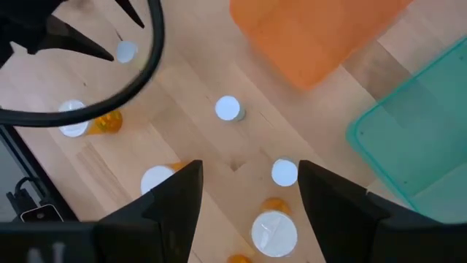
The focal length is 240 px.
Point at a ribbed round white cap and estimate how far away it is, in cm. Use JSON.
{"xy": [274, 236], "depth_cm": 23.7}
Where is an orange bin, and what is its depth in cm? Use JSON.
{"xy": [307, 33], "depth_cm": 29.7}
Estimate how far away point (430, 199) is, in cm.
26.9
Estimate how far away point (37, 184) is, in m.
0.367
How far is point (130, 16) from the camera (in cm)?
25.6
